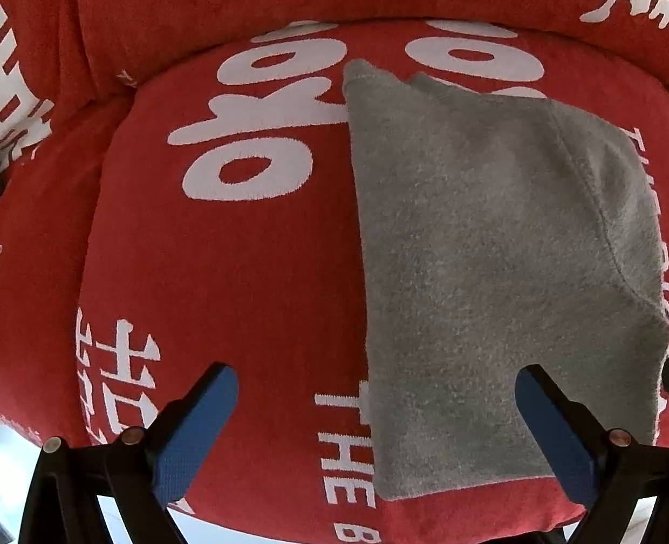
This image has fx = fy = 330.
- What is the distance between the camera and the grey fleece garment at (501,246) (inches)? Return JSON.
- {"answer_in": 6.4}
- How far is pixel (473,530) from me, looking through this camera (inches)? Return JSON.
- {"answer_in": 7.4}
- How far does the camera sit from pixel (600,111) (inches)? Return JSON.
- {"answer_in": 8.8}
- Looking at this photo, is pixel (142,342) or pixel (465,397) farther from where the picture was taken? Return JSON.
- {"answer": "pixel (142,342)"}
